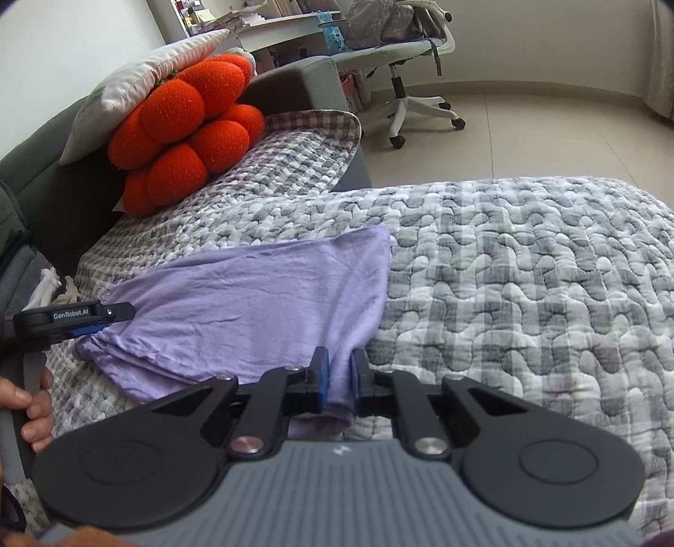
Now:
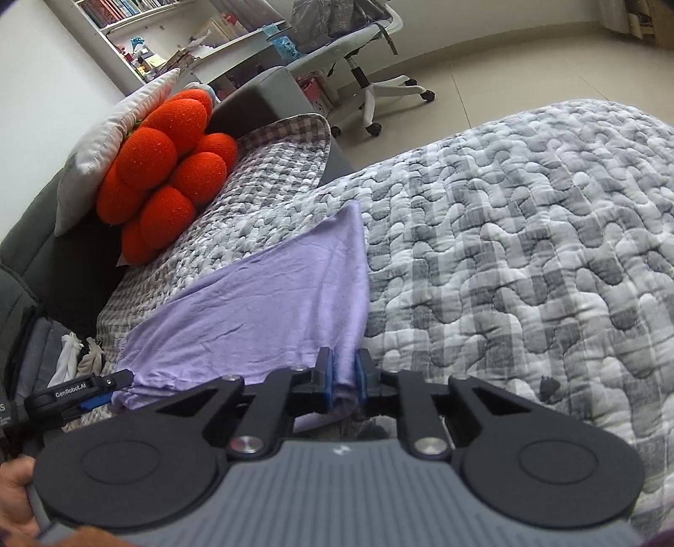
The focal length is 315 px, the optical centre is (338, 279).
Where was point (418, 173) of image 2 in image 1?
[451, 211]
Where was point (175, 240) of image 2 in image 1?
[179, 201]
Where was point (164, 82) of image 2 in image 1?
[210, 39]
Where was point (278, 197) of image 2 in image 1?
[294, 186]
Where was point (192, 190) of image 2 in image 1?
[210, 156]
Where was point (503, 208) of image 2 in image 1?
[528, 272]
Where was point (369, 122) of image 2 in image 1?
[394, 133]
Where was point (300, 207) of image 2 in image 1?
[322, 208]
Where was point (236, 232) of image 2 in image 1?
[249, 215]
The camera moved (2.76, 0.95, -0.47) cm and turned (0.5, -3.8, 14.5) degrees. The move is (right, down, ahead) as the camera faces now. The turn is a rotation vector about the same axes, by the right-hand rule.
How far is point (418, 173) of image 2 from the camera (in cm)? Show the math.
In image 1: (451, 211)
Lens distortion: too large to triangulate
Estimated depth ~ 25.2 cm
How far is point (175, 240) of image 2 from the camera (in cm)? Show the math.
In image 1: (179, 201)
Lens distortion: too large to triangulate
Estimated depth ~ 57.0 cm
